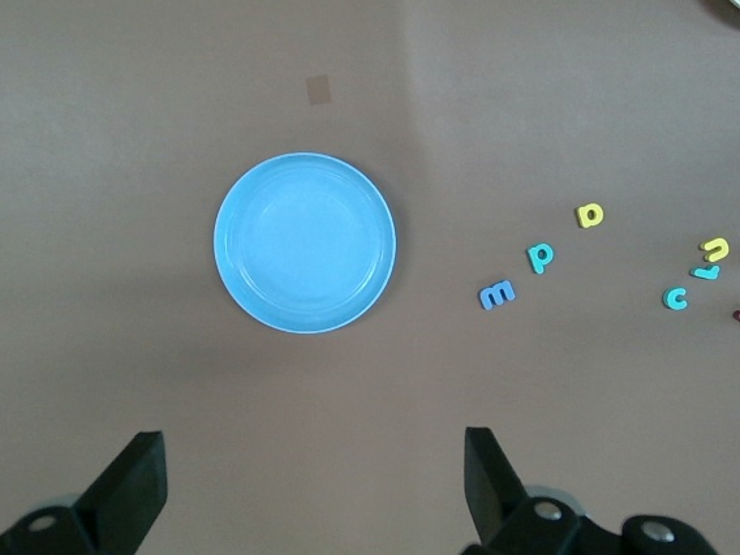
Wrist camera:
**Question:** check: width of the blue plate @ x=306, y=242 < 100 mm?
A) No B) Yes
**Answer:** A) No

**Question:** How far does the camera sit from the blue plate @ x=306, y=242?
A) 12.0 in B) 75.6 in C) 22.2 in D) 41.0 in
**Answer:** C) 22.2 in

